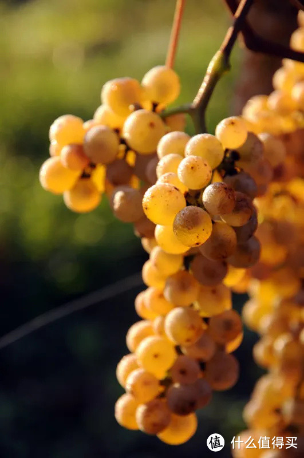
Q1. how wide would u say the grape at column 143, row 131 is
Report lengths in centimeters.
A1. Something like 1.4 cm.

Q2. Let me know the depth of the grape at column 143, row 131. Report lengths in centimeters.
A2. About 28.5 cm from the camera.

